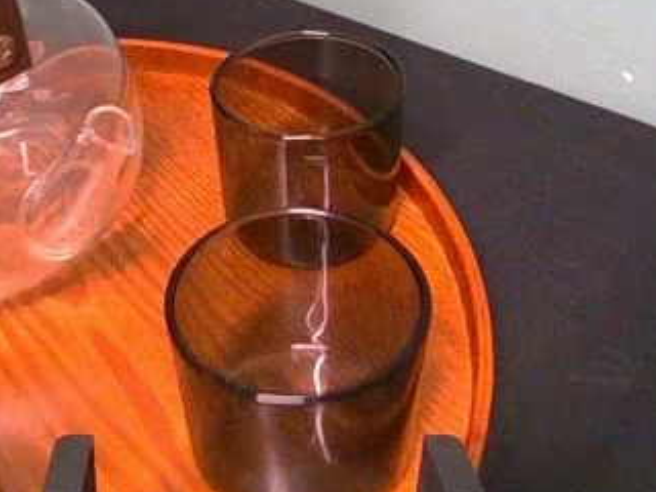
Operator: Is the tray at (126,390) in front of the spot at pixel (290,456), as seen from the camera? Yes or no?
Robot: No
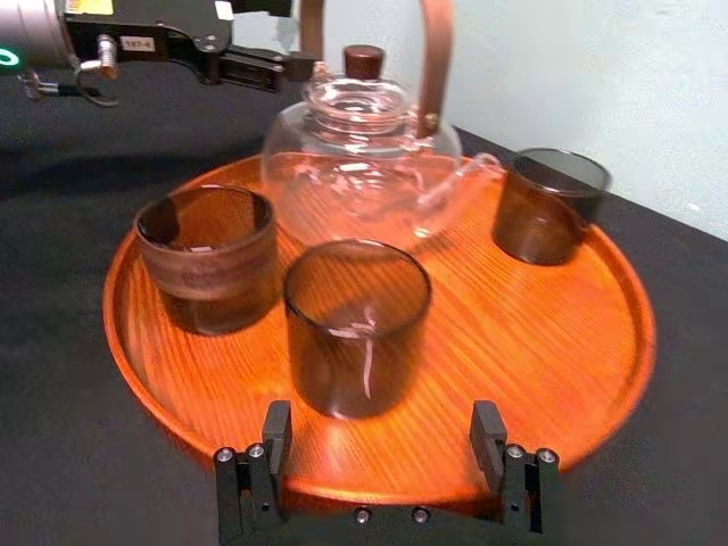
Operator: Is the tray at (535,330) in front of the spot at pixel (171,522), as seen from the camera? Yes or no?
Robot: No
